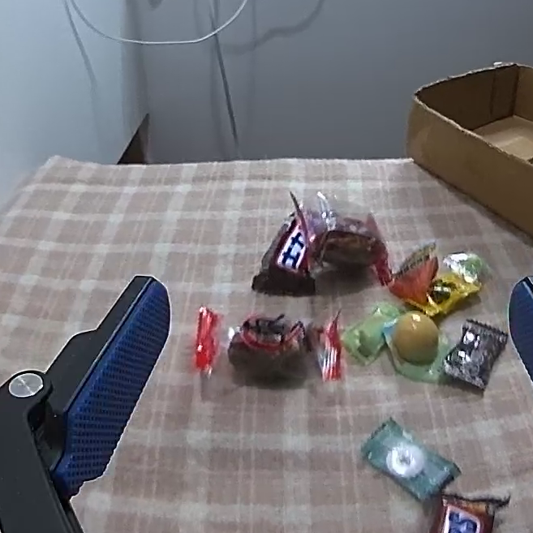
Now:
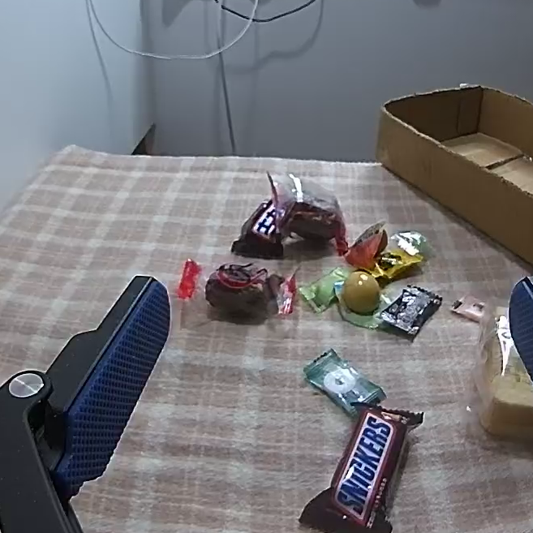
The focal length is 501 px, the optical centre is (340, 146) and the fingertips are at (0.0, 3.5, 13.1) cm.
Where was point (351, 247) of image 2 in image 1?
[396, 275]
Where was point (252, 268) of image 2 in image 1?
[284, 322]
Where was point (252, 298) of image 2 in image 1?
[287, 359]
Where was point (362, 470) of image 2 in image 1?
out of view
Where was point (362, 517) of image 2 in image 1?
out of view
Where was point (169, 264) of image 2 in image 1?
[179, 309]
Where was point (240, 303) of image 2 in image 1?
[273, 366]
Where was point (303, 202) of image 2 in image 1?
[336, 228]
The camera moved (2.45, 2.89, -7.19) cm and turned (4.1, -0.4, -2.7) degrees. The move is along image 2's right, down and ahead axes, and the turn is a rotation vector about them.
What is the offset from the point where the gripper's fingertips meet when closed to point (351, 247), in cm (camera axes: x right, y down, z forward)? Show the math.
Same point in image 1: (396, 275)
Lens distortion: small
With the camera's turn undone = (396, 275) rotated by (-4.1, 0.4, 2.7) degrees = (394, 317)
Parallax in y = 317 - 247 = 70 px
Pixels from centre = 317 - 146 = 171 px
Depth = (focal length * move down - pixels from centre * move ahead) / parallax = (501 * 2.89 - 171 * (-7.19)) / 70 = (1447.89 - (-1229.49)) / 70 = 2677.38 / 70 = 38.2 cm
Right of the camera = (x - centre x) * depth / focal length = (351 - 340) * 38.2 / 501 = 0.8 cm
Down from the camera = (y - centre y) * depth / focal length = (247 - 146) * 38.2 / 501 = 7.7 cm
Offset = (right, down, depth) - fingertips = (0.8, 7.7, 38.2) - (0.0, 3.5, 13.1) = (0.8, 4.2, 25.1) cm
Between the fingers? no
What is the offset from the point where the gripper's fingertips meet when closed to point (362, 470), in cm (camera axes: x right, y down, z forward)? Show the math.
Same point in image 1: out of view, so can't triangulate
Depth by eye ≈ 19.4 cm
Right of the camera ≈ 1.0 cm
Down from the camera ≈ 14.8 cm
Offset = (right, down, depth) - fingertips = (1.0, 14.8, 19.4) - (0.0, 3.5, 13.1) = (1.0, 11.3, 6.3) cm
Between the fingers? no
